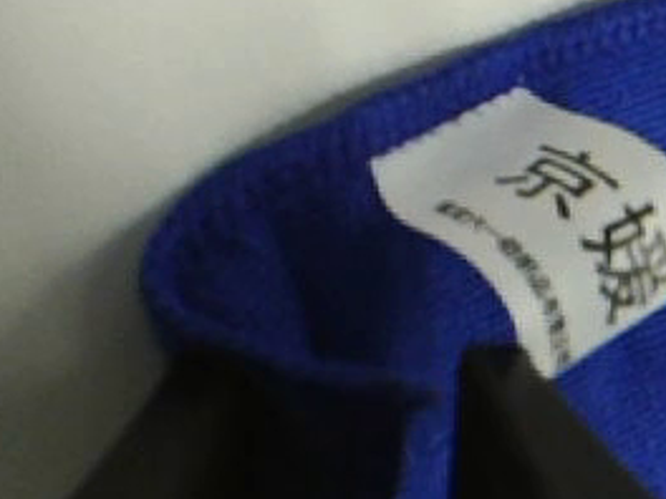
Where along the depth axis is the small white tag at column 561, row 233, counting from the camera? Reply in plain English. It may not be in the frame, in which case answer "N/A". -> That's 12.8 centimetres.
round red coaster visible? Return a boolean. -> False
